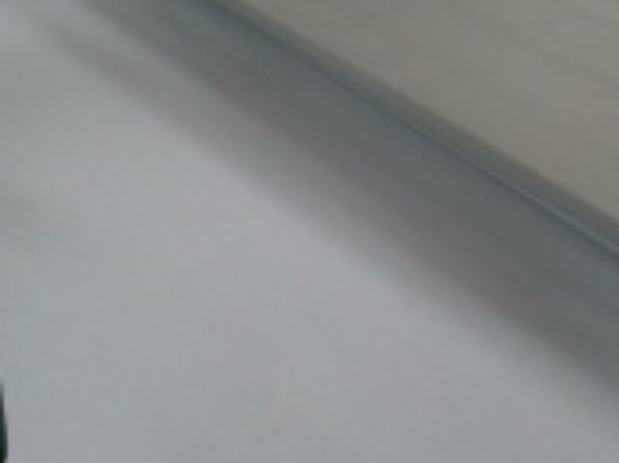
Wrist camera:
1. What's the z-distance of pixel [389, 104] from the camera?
33.3 cm
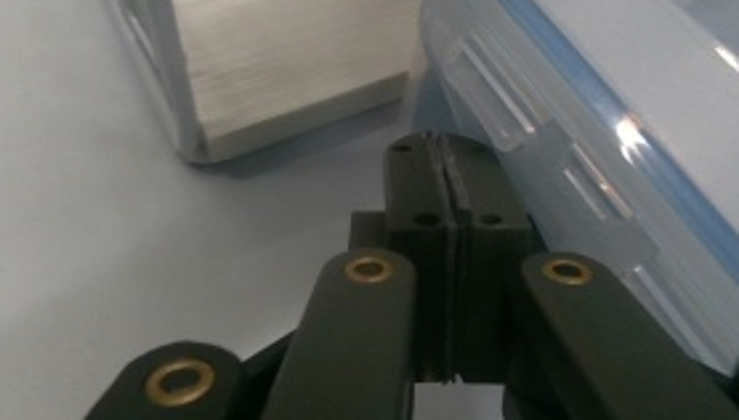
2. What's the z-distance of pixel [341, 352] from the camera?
6.3 cm
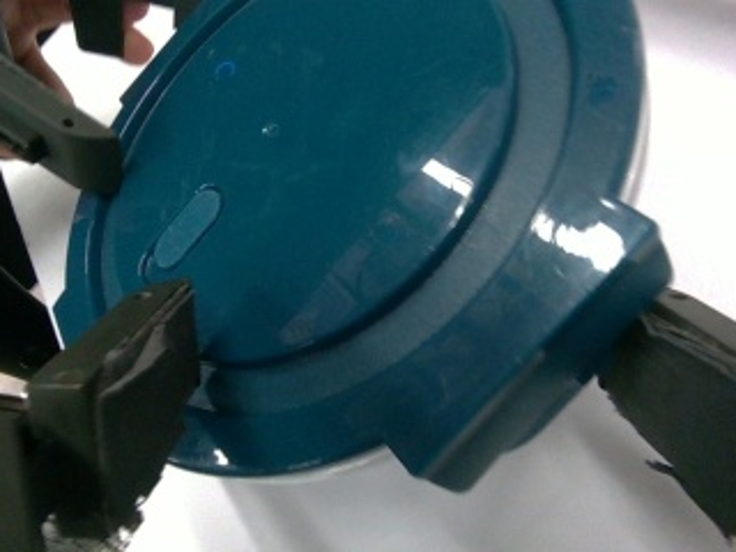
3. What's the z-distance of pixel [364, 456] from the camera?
7.4 cm
